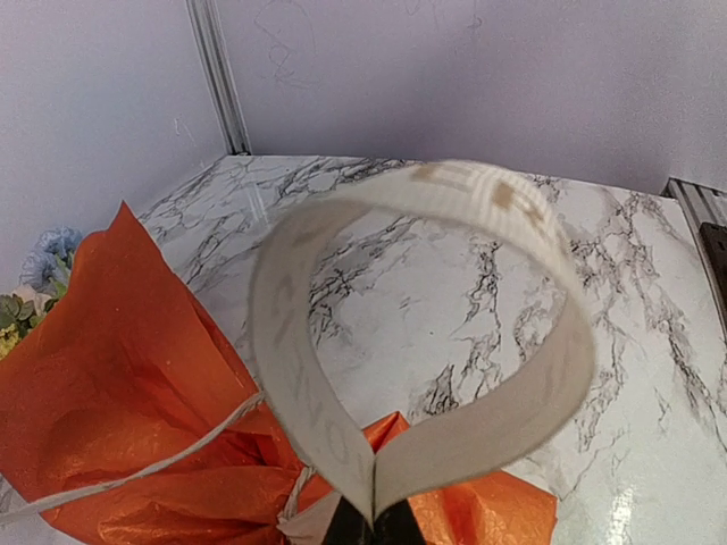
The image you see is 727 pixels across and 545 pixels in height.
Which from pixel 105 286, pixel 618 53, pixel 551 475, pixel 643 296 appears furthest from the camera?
pixel 618 53

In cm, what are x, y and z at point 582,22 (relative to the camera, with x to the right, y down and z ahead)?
(25.1, -30.6, 33.6)

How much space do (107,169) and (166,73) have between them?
19.0 cm

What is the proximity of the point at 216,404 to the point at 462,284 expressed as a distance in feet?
0.668

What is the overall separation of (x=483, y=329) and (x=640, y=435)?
0.130 metres

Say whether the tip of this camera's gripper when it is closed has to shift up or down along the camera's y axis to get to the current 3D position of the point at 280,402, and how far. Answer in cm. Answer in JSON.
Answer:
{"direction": "up", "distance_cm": 2.6}

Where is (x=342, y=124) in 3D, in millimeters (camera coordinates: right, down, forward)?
(-45, -249, 578)

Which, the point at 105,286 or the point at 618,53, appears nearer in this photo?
the point at 105,286

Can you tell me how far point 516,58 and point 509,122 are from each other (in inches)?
3.50

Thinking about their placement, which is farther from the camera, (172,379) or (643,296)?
(643,296)

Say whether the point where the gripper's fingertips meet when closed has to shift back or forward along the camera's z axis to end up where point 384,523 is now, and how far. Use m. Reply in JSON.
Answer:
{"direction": "back", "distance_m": 0.028}

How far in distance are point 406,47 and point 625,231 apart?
0.362 metres

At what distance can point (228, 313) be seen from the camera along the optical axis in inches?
12.23

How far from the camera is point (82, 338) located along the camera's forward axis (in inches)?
8.84

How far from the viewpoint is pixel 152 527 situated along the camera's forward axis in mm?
139

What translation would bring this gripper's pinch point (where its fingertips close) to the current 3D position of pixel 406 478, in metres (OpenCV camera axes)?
(0.008, -0.006, -0.010)

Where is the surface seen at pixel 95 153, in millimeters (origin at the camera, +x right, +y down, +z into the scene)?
(-397, -183, 437)

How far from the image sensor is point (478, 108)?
0.468 metres

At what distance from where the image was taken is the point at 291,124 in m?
0.619

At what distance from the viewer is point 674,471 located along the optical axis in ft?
0.504

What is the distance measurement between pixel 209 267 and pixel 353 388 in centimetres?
21.6

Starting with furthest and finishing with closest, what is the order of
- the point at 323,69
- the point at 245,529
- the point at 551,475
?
the point at 323,69 > the point at 551,475 > the point at 245,529

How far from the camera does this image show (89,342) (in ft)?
0.738

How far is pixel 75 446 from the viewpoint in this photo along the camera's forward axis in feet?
0.560

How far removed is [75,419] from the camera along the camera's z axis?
18.0 centimetres

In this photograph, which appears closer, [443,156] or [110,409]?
[110,409]

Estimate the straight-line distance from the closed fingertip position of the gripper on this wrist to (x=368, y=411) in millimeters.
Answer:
136
